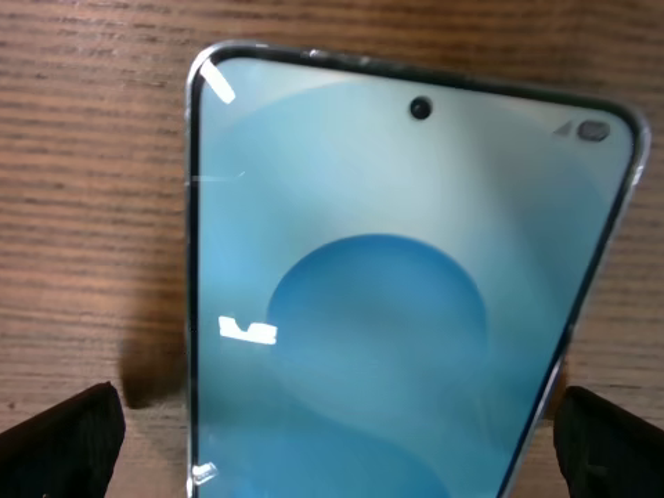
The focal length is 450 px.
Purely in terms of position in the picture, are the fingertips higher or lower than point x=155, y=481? Higher.
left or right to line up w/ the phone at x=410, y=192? Right.
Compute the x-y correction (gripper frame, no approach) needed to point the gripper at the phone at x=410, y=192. 12 mm right, then 46 mm up.
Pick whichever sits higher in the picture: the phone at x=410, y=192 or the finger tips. The phone at x=410, y=192.
